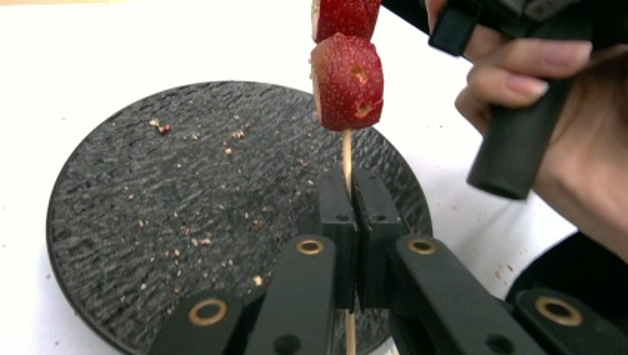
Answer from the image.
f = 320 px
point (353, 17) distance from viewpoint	9.7 cm
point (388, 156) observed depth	23.6 cm
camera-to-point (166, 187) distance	18.5 cm
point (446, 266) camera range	6.4 cm
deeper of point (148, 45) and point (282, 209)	point (148, 45)
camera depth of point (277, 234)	18.4 cm
